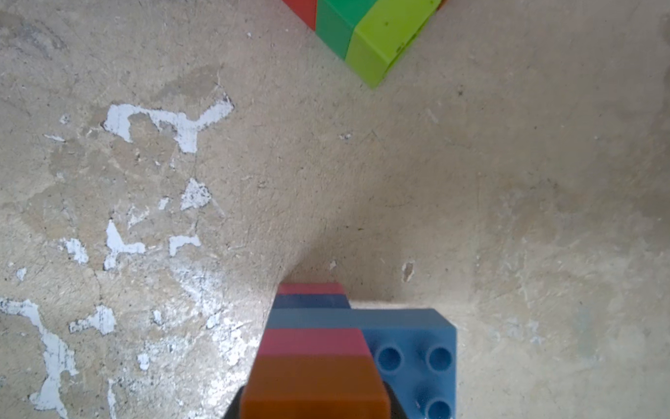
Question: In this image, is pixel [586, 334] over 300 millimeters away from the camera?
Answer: No

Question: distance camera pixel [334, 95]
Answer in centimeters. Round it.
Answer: 16 centimeters

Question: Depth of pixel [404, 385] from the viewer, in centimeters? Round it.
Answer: 11 centimeters

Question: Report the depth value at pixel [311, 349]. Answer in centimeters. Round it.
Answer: 9 centimeters

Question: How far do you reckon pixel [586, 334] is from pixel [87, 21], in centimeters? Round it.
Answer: 29 centimeters

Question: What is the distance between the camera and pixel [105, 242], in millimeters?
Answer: 153 millimeters

